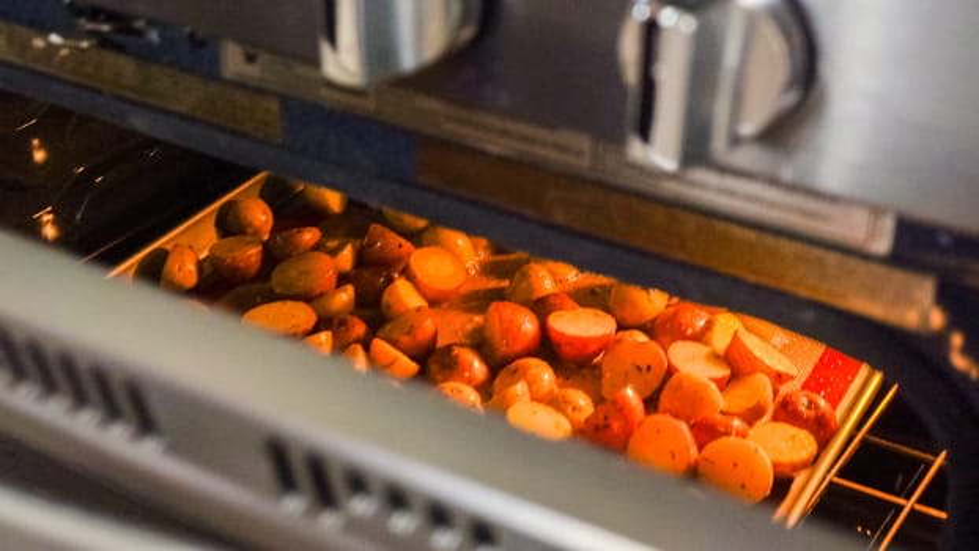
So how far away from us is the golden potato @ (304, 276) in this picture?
Roughly 1196 mm from the viewpoint.

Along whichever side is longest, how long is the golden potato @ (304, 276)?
It comes to about 43 mm.

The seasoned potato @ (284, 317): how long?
Roughly 46 mm at its longest.

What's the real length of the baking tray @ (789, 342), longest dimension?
Estimated 432 mm.

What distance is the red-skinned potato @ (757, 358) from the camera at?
Maybe 1113 mm.

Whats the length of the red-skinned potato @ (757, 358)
Maybe 45 mm.

